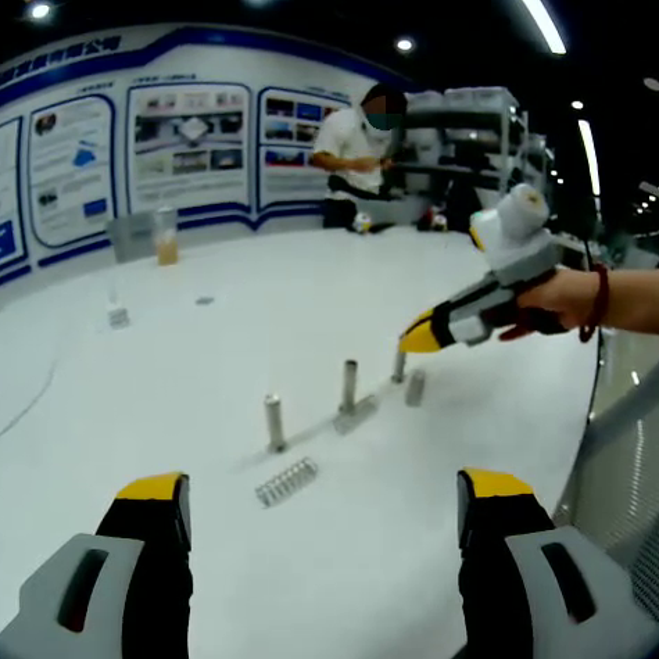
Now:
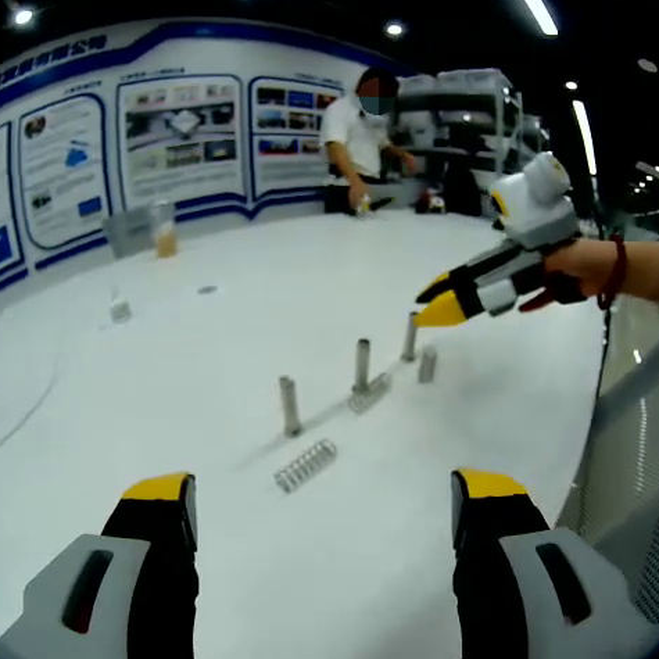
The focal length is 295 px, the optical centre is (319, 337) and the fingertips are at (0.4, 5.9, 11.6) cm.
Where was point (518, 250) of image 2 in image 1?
[495, 286]
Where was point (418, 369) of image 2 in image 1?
[405, 391]
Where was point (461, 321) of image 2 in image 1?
[438, 349]
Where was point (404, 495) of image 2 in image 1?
[385, 515]
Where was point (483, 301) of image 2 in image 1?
[455, 335]
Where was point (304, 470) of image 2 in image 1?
[285, 486]
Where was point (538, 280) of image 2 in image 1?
[513, 316]
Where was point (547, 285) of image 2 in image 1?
[520, 320]
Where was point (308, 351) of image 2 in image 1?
[298, 368]
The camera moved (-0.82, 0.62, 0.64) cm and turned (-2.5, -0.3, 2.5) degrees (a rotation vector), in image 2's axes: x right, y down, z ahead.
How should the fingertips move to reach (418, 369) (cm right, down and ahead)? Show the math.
Match in image 1: (405, 391)
Lens distortion: small
Corrected for the turn = (405, 391) rotated by (2.5, 0.3, -2.5) degrees = (408, 374)
Disparity in x = 408 - 418 = -10 px
Pixels from centre = 408 - 319 = 89 px
Depth = (focal length * move right - pixels from centre * move ahead) / disparity = (295 * (-0.82) - 89 * 0.64) / (-10) = (-241.9 - 56.96) / (-10) = -298.86 / (-10) = 29.9 cm
Right of the camera ~ 10.5 cm
Down from the camera ~ 3.5 cm
Offset = (right, down, depth) - fingertips = (10.5, 3.5, 29.9) - (0.4, 5.9, 11.6) = (10.1, -2.4, 18.3) cm
Would closing now pinch that exact spot? no
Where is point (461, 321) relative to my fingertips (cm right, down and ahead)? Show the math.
Match in image 1: (438, 349)
Lens distortion: too large to triangulate
Depth by eye ~ 24.5 cm
Right of the camera ~ 12.8 cm
Down from the camera ~ -1.4 cm
Offset = (right, down, depth) - fingertips = (12.8, -1.4, 24.5) - (0.4, 5.9, 11.6) = (12.4, -7.3, 12.9) cm
Would closing now pinch that exact spot? no
